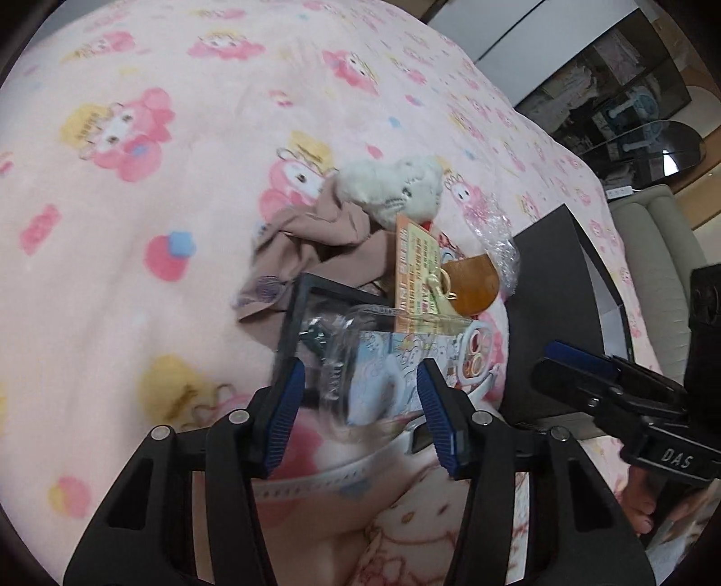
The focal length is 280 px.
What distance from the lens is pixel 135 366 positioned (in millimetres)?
96

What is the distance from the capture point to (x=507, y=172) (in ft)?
1.306

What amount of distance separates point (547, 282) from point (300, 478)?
0.282m

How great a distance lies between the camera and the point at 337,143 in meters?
0.211

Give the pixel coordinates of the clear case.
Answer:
[342,351]

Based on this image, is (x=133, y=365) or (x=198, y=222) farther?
(x=198, y=222)

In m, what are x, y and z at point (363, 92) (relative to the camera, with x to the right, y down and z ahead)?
(0.007, -0.231, 0.256)

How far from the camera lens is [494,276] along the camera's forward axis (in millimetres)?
264

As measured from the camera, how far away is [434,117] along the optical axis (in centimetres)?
33.0

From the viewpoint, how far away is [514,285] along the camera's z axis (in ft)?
0.917

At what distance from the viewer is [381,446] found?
141 mm

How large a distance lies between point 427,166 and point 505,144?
44.7cm

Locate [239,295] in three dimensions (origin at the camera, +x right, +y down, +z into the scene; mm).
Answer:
(-59, 0, 128)

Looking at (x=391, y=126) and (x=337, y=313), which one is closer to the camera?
(x=337, y=313)

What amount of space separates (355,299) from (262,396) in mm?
78

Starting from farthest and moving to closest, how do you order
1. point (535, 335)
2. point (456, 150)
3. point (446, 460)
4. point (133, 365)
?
point (456, 150), point (535, 335), point (133, 365), point (446, 460)

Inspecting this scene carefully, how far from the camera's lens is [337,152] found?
0.207 m

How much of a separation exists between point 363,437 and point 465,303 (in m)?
0.130
